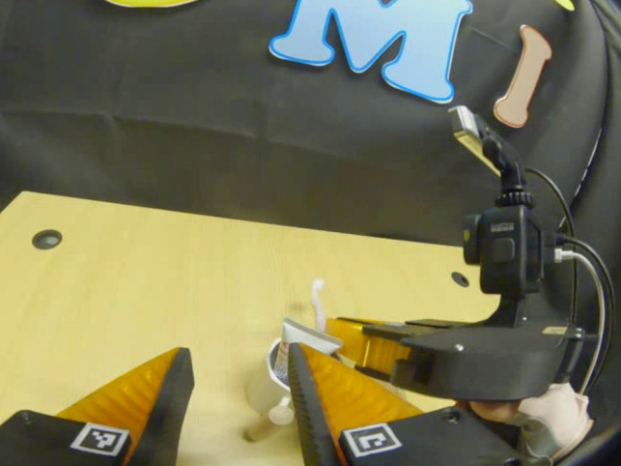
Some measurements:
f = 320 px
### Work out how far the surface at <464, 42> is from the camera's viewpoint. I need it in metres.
0.500 m

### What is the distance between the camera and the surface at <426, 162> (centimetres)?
69.1 cm

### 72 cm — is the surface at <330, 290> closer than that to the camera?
Yes

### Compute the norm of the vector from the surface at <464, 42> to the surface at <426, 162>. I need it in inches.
14.0 in

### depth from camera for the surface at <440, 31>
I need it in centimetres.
48.8 cm

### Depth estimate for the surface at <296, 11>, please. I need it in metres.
0.437 m

